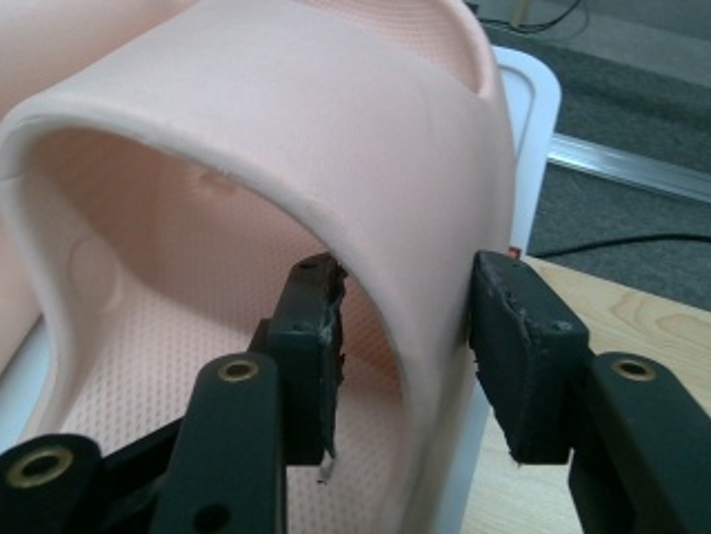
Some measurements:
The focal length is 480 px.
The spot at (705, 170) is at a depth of 113.0 cm.
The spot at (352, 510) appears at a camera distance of 10.4 cm.
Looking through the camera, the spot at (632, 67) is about 127.6 cm away.
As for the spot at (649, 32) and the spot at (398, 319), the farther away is the spot at (649, 32).
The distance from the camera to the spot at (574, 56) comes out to 129.9 cm.
